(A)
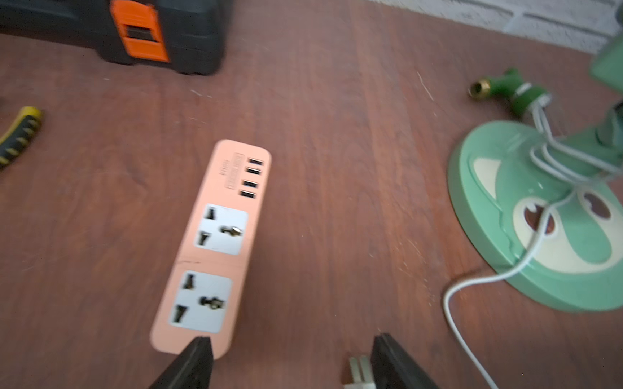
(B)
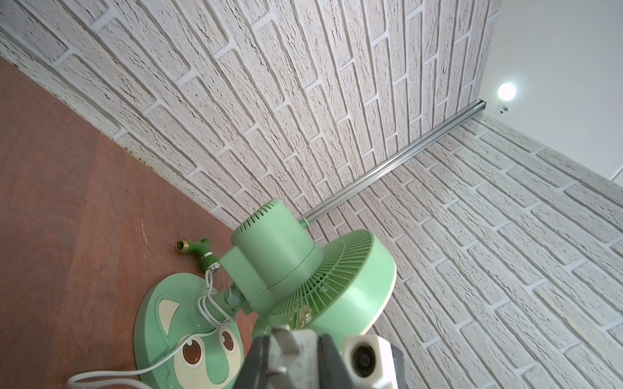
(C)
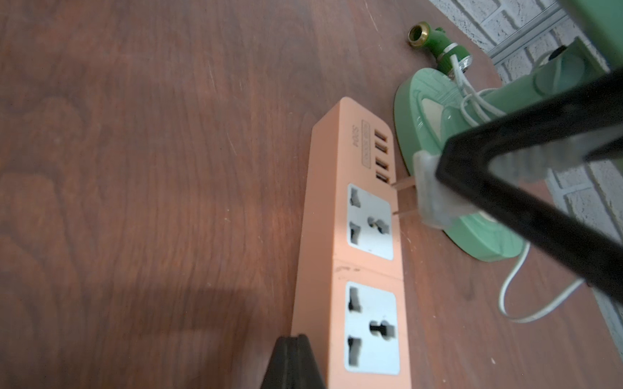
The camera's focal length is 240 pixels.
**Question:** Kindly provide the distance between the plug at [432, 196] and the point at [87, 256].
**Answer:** Approximately 12.9 centimetres

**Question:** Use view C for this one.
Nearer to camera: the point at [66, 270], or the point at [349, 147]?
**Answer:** The point at [66, 270]

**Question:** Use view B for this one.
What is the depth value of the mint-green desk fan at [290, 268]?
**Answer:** Approximately 30.6 centimetres

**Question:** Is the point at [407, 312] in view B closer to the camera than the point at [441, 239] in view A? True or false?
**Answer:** False

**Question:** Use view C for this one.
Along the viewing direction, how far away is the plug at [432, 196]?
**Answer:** Approximately 9.7 centimetres

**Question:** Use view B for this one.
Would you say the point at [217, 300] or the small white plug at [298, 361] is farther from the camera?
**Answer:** The point at [217, 300]

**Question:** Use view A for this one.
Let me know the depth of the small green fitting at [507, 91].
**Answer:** Approximately 36.7 centimetres

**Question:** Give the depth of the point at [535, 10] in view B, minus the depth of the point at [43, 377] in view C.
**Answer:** 58.7 centimetres

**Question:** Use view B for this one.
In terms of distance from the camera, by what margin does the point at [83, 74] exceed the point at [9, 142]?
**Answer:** Approximately 12.0 centimetres

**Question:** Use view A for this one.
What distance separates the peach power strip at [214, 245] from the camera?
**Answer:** Approximately 17.3 centimetres

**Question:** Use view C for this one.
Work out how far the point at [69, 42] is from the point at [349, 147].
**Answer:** Approximately 13.7 centimetres

